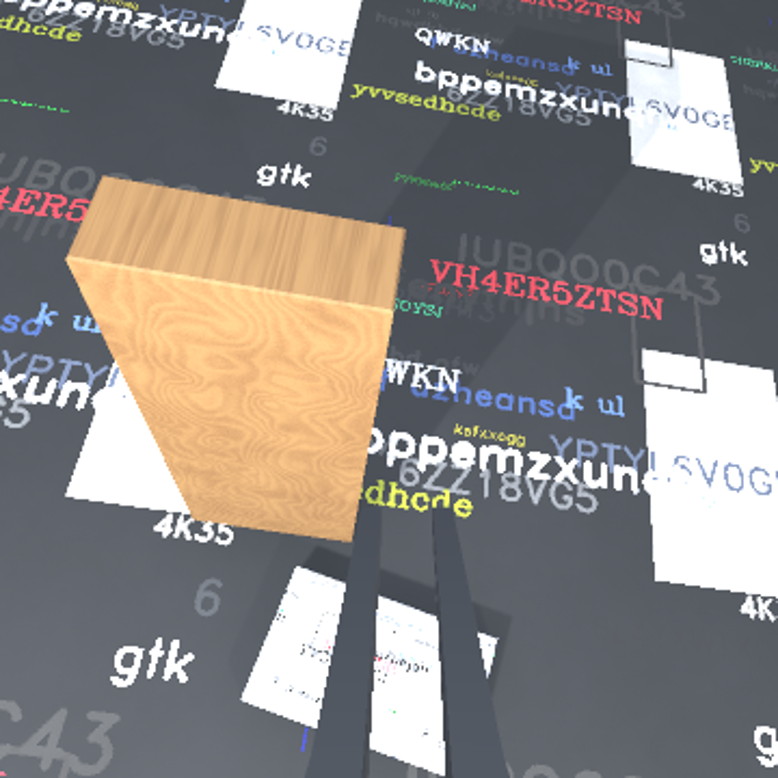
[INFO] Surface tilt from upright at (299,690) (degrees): 90
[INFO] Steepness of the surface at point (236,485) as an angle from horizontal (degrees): 90
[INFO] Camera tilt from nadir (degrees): 28
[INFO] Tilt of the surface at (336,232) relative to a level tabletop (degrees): 0
